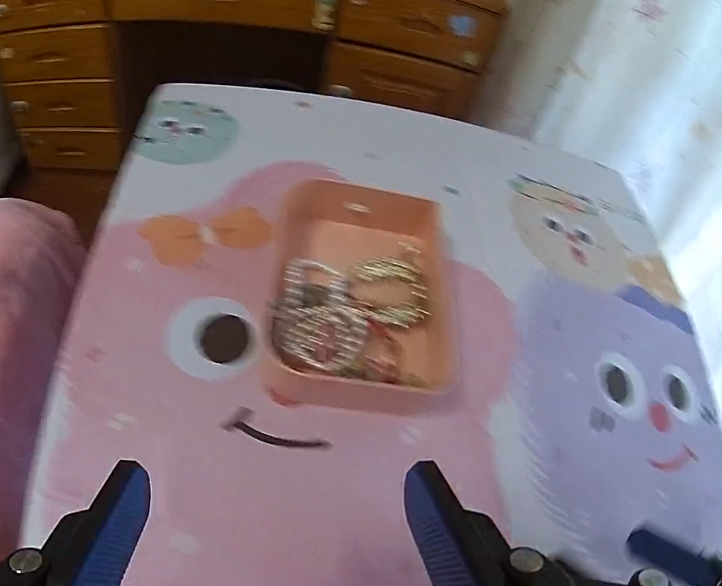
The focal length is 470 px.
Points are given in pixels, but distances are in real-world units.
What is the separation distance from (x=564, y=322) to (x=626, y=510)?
188 mm

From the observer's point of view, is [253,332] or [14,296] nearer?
[253,332]

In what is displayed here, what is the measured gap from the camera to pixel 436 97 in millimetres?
1039

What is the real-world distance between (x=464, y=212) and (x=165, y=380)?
1.111 feet

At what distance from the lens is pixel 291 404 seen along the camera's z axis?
32.0 centimetres

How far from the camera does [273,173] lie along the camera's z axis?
1.475ft

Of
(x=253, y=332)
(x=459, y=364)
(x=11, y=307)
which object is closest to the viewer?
(x=253, y=332)

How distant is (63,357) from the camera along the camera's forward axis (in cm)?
29.4

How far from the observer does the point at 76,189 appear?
1180 millimetres

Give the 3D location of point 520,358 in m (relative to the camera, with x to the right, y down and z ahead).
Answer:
(0.142, 0.054, 0.393)

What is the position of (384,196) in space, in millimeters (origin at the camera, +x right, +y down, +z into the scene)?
(21, -83, 400)

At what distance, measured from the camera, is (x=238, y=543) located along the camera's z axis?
0.256 m

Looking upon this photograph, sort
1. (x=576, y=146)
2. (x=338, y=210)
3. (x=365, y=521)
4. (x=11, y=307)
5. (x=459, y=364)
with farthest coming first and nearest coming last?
(x=576, y=146) → (x=11, y=307) → (x=338, y=210) → (x=459, y=364) → (x=365, y=521)

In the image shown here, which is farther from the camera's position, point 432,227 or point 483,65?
point 483,65

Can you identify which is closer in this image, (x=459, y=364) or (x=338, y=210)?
(x=459, y=364)

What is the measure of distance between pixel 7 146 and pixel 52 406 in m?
1.294

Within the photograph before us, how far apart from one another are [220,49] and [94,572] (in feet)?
3.758

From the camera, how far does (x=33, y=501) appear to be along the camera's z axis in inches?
9.08

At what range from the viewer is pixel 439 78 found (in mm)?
996

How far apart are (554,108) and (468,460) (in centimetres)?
62.4

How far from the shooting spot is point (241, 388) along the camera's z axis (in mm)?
317

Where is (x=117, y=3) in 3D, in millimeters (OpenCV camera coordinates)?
(-499, -668, 792)

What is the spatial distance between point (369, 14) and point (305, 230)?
2.335 feet
